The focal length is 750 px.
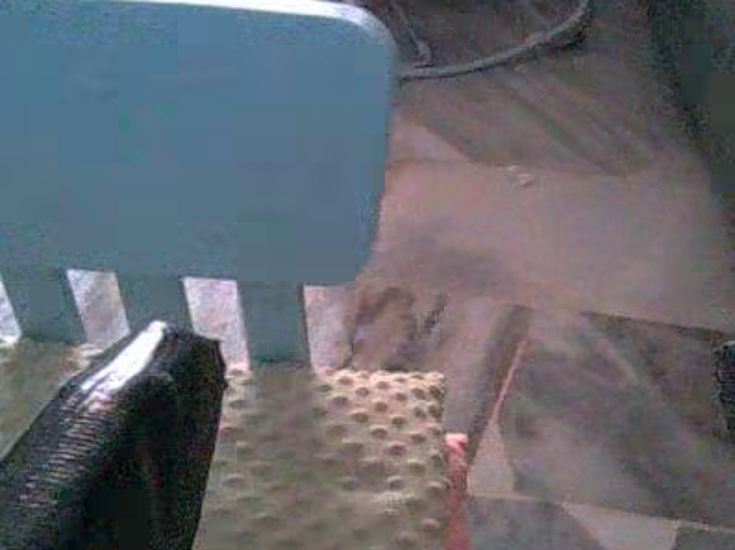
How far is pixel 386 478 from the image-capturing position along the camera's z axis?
47.0 centimetres

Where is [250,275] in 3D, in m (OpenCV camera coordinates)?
(-0.079, 0.001, 0.519)

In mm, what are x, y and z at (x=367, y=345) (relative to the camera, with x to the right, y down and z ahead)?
(1, 97, 1022)

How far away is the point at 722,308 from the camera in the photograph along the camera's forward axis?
103.0 cm

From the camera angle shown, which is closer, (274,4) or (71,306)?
(274,4)

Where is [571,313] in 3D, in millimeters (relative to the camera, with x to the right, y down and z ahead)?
(288, 55, 1044)

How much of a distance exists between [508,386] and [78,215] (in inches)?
24.45

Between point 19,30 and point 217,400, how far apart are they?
0.412 meters

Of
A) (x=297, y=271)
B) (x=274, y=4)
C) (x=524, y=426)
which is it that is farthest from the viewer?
(x=524, y=426)

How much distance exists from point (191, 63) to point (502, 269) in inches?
29.23

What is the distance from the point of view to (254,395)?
52.1cm

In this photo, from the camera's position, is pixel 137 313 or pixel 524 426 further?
pixel 524 426

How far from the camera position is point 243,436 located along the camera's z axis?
492mm

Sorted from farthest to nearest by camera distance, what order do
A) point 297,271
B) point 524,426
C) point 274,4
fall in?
point 524,426, point 297,271, point 274,4

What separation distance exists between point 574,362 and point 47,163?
2.354 feet

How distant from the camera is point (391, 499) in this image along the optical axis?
1.503 feet

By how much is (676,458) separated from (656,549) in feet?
0.400

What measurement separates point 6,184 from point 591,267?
0.823 m

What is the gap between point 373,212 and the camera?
473 mm

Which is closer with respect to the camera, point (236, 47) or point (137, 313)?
point (236, 47)

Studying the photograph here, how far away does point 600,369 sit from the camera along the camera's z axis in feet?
3.214

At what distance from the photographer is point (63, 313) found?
1.882 ft

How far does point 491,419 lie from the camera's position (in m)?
0.938
